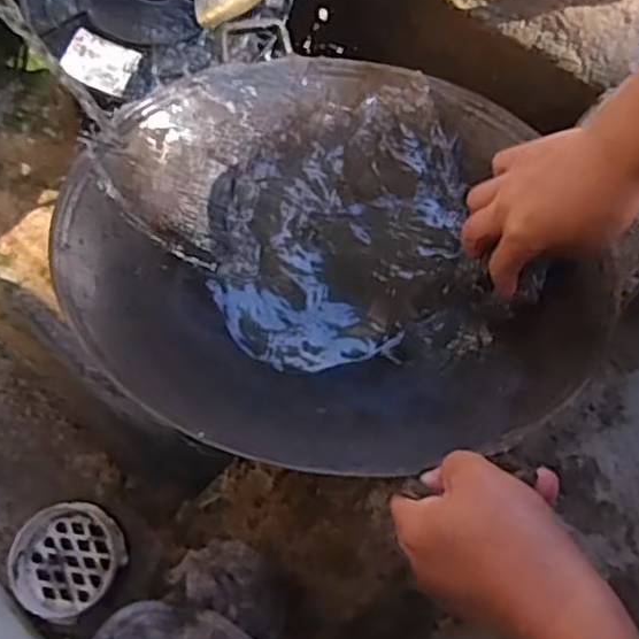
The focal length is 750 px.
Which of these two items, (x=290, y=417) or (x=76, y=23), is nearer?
(x=290, y=417)

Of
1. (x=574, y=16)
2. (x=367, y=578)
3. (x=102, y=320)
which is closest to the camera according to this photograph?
(x=102, y=320)

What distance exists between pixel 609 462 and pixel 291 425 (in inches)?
12.10

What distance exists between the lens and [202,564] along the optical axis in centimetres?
48.0

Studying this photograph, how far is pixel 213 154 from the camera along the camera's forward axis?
0.604m

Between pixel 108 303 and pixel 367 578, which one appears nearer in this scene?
pixel 108 303

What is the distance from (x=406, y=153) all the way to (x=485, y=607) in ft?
1.252

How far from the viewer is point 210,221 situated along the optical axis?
59.8cm

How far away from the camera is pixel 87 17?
0.693 metres

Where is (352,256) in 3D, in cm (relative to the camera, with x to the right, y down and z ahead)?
(2.5, -5.0, 59.2)

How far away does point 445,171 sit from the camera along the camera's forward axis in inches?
23.88

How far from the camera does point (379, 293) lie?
577 millimetres

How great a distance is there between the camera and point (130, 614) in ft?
1.585

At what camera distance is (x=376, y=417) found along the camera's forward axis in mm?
477

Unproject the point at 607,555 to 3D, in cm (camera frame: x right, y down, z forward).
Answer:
(22.3, 18.3, 60.8)

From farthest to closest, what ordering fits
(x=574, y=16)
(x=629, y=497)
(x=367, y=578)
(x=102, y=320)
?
(x=574, y=16)
(x=629, y=497)
(x=367, y=578)
(x=102, y=320)

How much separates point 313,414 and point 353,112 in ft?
0.907

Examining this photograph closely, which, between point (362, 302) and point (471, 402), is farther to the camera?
point (362, 302)

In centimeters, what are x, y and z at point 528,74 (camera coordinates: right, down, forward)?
(19.4, -22.9, 70.4)

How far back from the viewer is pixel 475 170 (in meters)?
0.603

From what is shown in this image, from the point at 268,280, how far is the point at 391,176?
0.441 feet

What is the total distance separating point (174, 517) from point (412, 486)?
22.5 centimetres

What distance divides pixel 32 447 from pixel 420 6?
55.2 centimetres
